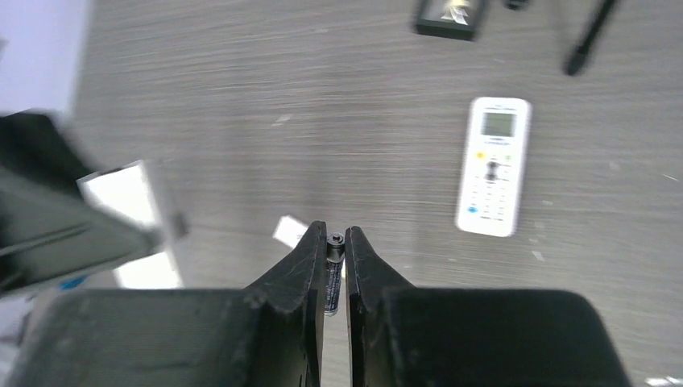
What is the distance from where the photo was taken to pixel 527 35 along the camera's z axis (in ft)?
1.162

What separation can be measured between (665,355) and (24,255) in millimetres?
454

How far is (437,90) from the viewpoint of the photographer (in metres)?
0.379

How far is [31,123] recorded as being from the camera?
0.684ft

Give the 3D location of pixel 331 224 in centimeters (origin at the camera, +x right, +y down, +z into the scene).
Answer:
(-1.4, 3.4, 40.1)

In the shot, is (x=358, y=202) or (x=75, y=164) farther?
(x=358, y=202)

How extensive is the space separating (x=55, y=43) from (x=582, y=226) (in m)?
0.861

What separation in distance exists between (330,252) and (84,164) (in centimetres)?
18.0

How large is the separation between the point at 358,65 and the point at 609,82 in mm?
255

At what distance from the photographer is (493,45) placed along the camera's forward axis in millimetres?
364

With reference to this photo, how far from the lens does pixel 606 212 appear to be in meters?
0.309

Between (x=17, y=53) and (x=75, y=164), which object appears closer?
(x=75, y=164)

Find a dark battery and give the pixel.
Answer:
[333,278]

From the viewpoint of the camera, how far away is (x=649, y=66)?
31.3cm

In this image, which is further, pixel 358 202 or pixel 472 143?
pixel 358 202

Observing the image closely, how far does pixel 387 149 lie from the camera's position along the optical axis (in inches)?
15.35

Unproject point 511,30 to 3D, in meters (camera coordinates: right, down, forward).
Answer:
(0.176, -0.171, 0.360)

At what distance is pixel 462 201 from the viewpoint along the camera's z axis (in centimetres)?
33.3
